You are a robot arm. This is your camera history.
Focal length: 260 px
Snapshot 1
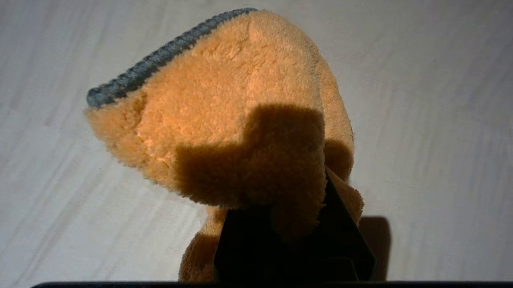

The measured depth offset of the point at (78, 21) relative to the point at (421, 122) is 2.8 cm.
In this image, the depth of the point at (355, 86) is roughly 17.5 cm.
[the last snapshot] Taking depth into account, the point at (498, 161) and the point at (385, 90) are 8.2 cm apart.
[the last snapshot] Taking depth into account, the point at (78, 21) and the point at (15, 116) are 8.4 cm apart.
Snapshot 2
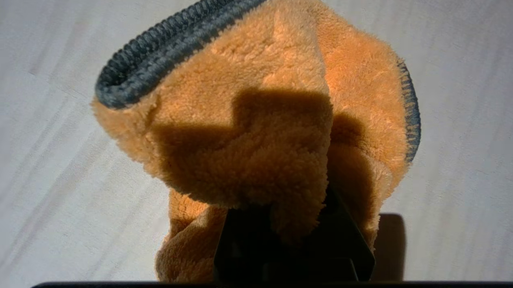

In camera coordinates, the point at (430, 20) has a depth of 13.2 cm.
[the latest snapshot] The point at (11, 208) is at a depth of 14.0 cm.
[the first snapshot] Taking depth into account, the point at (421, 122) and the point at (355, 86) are 4.9 cm apart.
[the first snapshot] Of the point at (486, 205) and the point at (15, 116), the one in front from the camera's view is the point at (486, 205).
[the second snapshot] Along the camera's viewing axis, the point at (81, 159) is 13.9 cm out.
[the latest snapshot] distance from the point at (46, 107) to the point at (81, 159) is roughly 3.5 cm
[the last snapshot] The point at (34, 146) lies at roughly 14.1 cm from the camera.
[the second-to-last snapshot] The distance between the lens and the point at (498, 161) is 16.2 cm.
